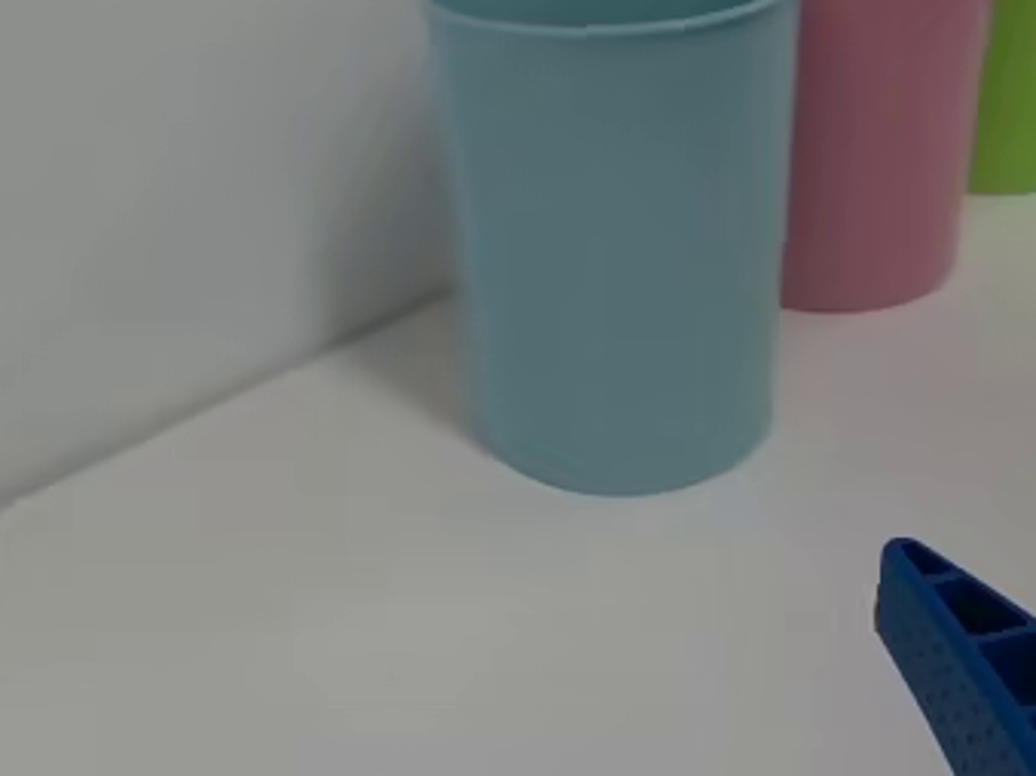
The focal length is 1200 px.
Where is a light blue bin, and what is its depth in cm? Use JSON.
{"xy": [621, 151], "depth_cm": 46.6}
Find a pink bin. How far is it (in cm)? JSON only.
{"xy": [896, 19], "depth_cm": 58.3}
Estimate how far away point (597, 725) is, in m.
0.438
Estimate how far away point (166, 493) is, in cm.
58.3
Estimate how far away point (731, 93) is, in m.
0.466
